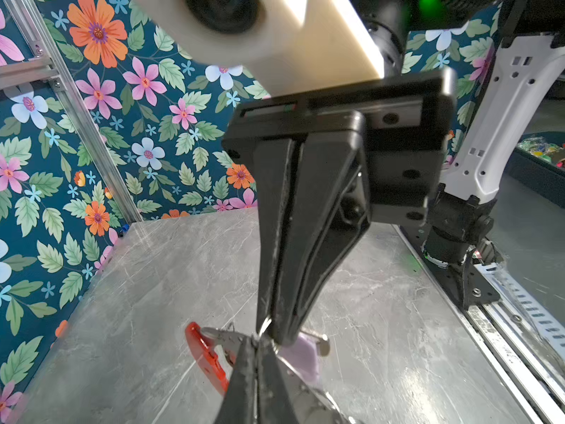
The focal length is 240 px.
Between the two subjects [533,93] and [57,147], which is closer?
[533,93]

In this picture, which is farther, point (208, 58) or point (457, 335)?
point (457, 335)

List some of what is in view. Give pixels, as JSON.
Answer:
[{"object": "key", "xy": [301, 357]}]

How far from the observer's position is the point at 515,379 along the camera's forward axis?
352 millimetres

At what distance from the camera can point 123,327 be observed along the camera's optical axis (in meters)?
0.421

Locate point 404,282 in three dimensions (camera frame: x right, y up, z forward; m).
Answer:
(0.226, -0.124, 0.470)

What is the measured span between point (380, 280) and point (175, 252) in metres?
0.464

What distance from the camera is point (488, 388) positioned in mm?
342

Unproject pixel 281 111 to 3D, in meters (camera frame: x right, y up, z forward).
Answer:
(-0.001, 0.045, 0.114)

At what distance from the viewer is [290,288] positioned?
0.092 meters

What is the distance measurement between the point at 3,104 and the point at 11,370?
17.27 inches

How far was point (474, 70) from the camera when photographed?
62.6 centimetres

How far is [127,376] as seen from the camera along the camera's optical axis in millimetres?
357

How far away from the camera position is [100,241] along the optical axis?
578 millimetres

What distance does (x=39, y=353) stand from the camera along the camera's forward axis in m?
0.390

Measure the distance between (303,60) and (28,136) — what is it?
2.021ft

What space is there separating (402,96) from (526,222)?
66.3 centimetres

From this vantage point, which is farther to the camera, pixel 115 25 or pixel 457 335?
pixel 115 25
